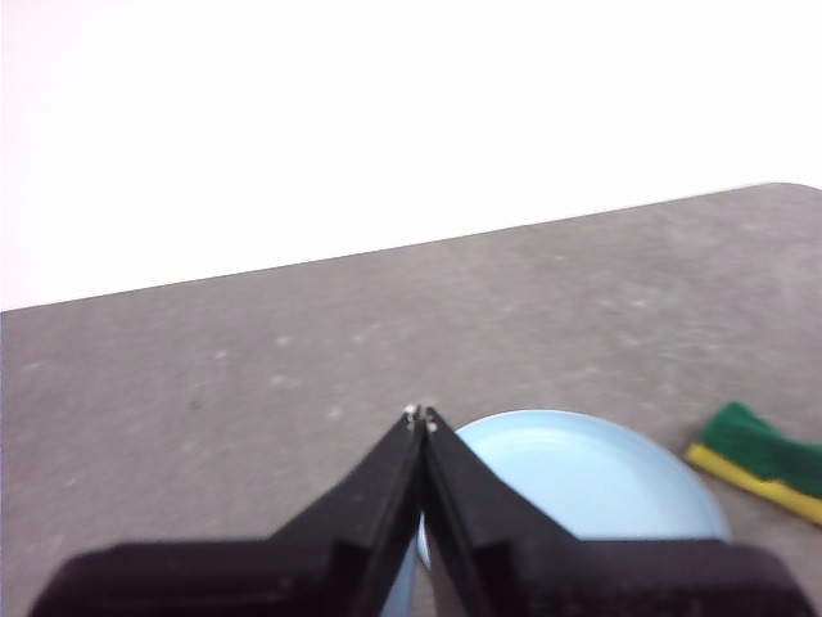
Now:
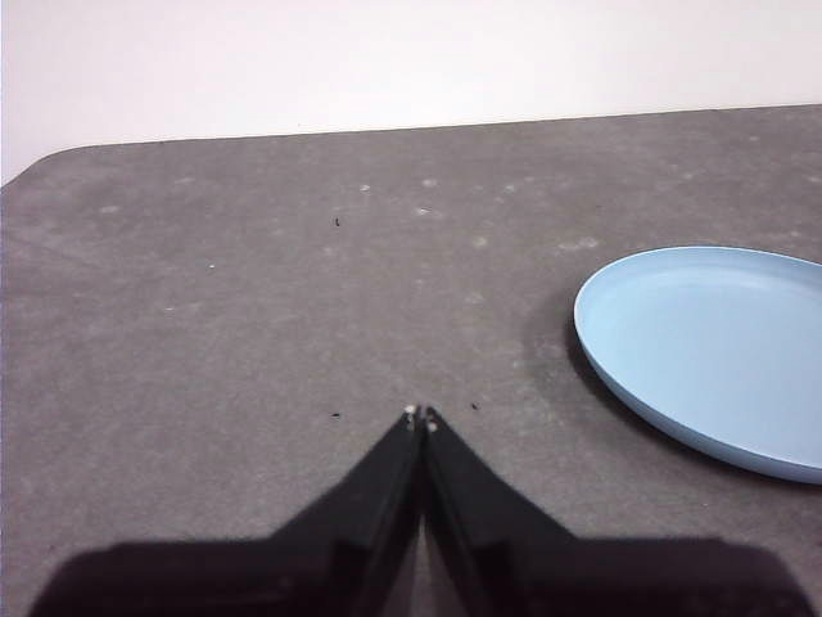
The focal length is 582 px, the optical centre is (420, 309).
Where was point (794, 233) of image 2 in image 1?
[590, 368]
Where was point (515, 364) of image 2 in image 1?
hidden
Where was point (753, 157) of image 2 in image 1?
[559, 281]
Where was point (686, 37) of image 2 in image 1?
[496, 172]
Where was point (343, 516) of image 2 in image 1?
on the gripper
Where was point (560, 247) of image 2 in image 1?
[404, 411]
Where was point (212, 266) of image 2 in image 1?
[67, 488]
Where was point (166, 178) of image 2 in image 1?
[7, 367]
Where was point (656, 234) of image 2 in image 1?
[483, 383]
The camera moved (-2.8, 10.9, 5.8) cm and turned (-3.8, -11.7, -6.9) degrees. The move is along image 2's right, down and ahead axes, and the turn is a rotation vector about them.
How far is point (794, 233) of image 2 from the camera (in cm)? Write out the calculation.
In image 1: (590, 368)
Lens distortion: small
Without the rotation = (590, 368) rotated by (3.8, 11.7, 6.9) degrees = (720, 362)
Disparity in y = 362 - 233 = 129 px
Pixels from centre = 362 - 309 = 53 px
Depth = (focal length * move down - pixels from centre * move ahead) / disparity = (582 * 10.9 - 53 * 5.8) / 129 = (6343.8 - 307.4) / 129 = 6036.4 / 129 = 46.8 cm
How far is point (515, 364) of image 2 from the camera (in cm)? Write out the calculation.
In image 1: hidden, so can't triangulate
Estimated depth: about 33.6 cm
